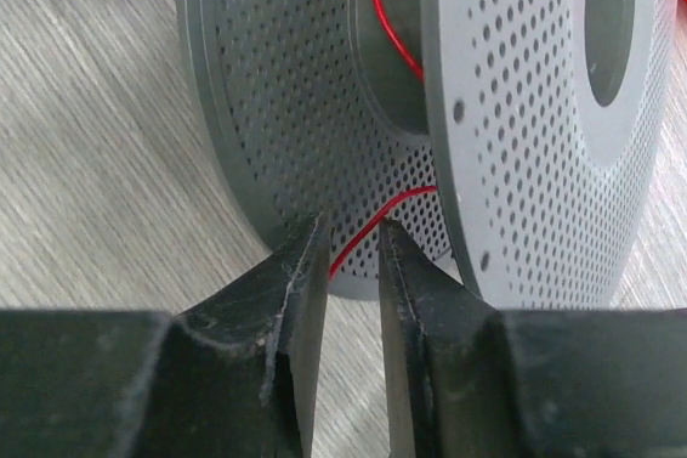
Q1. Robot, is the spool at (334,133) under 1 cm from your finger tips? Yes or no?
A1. No

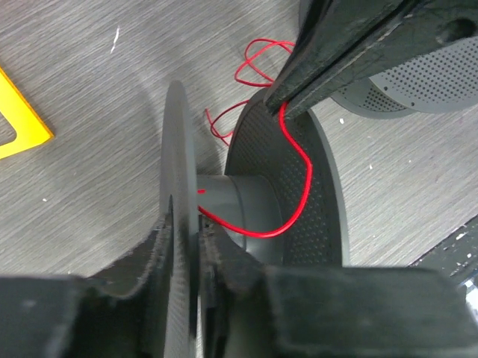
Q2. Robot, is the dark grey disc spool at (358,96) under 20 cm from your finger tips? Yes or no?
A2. No

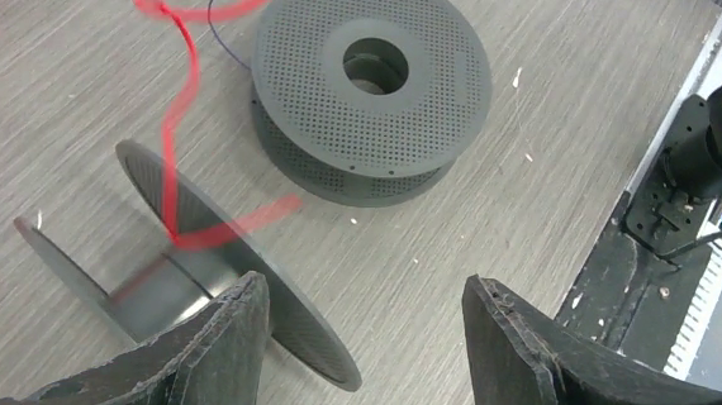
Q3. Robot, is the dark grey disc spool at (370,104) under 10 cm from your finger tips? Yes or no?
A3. No

